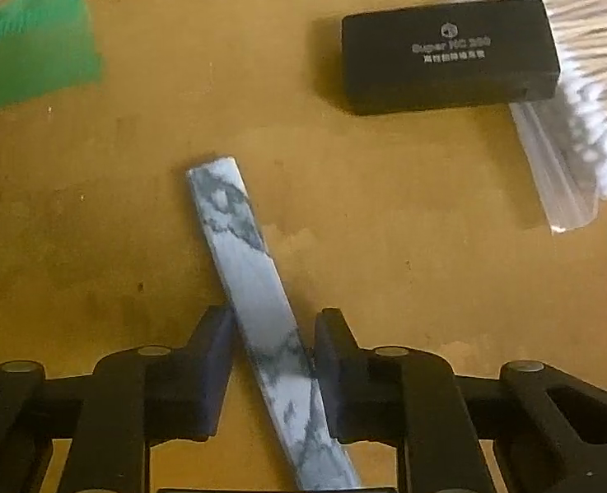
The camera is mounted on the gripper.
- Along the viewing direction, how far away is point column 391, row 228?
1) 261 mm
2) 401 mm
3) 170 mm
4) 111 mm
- 3
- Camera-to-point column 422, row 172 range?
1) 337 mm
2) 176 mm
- 2
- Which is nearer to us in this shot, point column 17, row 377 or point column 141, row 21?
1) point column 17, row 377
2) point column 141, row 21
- 1
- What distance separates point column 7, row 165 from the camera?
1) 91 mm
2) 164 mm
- 2
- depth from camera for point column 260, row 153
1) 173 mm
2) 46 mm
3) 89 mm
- 1
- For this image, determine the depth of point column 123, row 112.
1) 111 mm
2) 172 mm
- 2
